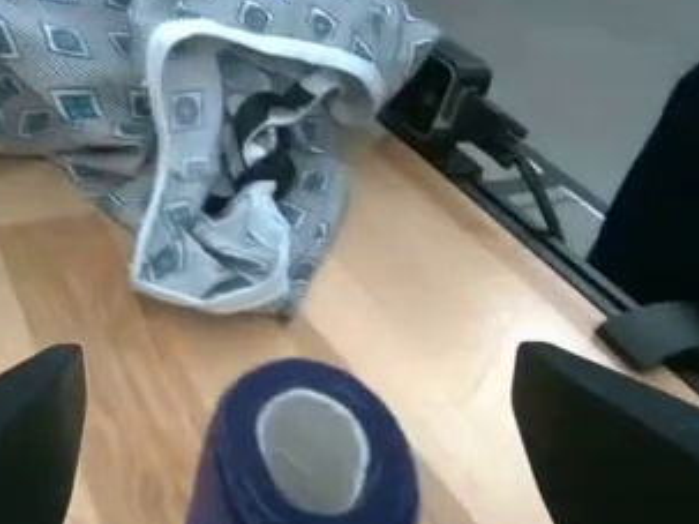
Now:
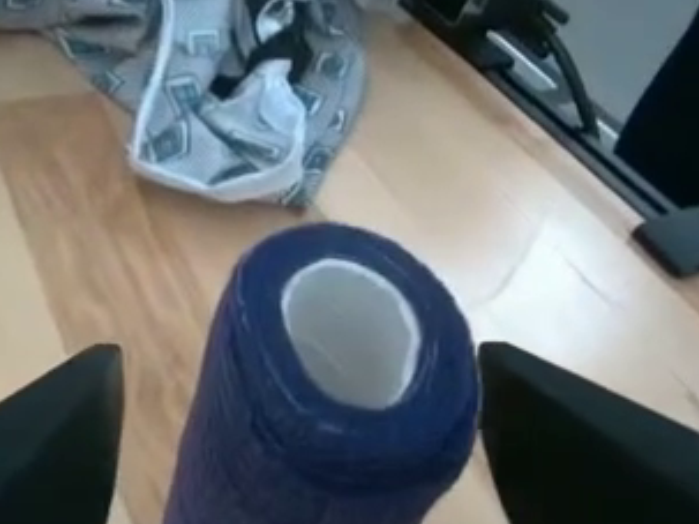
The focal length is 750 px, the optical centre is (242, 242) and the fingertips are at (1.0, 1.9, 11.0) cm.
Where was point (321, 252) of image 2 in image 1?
[290, 383]
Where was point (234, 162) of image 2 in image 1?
[226, 276]
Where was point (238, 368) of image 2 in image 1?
[223, 485]
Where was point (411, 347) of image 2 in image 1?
[361, 463]
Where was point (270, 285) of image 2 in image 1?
[248, 412]
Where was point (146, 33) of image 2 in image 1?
[144, 159]
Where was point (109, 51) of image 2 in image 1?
[110, 175]
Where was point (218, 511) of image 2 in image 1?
out of view
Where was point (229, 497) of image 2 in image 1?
out of view
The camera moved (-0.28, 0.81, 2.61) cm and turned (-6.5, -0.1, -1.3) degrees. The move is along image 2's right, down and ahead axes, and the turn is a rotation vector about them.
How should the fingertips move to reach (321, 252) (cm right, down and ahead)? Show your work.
Same point in image 1: (290, 383)
Lens distortion: small
Corrected for the turn = (290, 383) rotated by (6.5, 0.1, 1.3) degrees = (288, 297)
Parallax in y = 297 - 252 = 45 px
Pixels from centre = 297 - 242 = 55 px
Depth = (focal length × move down - pixels from centre × move ahead) / parallax = (750 × 0.81 - 55 × 2.61) / 45 = (607.5 - 143.55) / 45 = 463.95 / 45 = 10.3 cm
Right of the camera = (x - centre x) × depth / focal length = (321 - 242) × 10.3 / 750 = 1.1 cm
Down from the camera = (y - centre y) × depth / focal length = (252 - 242) × 10.3 / 750 = 0.1 cm
Offset = (right, down, depth) - fingertips = (1.1, 0.1, 10.3) - (1.0, 1.9, 11.0) = (0.1, -1.8, -0.7) cm
Between the fingers? no
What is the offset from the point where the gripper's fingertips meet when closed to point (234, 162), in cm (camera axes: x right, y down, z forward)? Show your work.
Same point in image 1: (226, 276)
Lens distortion: small
Corrected for the turn = (226, 276) rotated by (6.5, 0.1, 1.3) degrees = (227, 190)
Parallax in y = 190 - 162 = 28 px
Pixels from centre = 190 - 242 = -52 px
Depth = (focal length × move down - pixels from centre × move ahead) / parallax = (750 × 0.81 - (-52) × 2.61) / 28 = (607.5 - (-135.72)) / 28 = 743.22 / 28 = 26.5 cm
Right of the camera = (x - centre x) × depth / focal length = (234 - 242) × 26.5 / 750 = -0.3 cm
Down from the camera = (y - centre y) × depth / focal length = (162 - 242) × 26.5 / 750 = -2.8 cm
Offset = (right, down, depth) - fingertips = (-0.3, -2.8, 26.5) - (1.0, 1.9, 11.0) = (-1.3, -4.7, 15.5) cm
Between the fingers? no
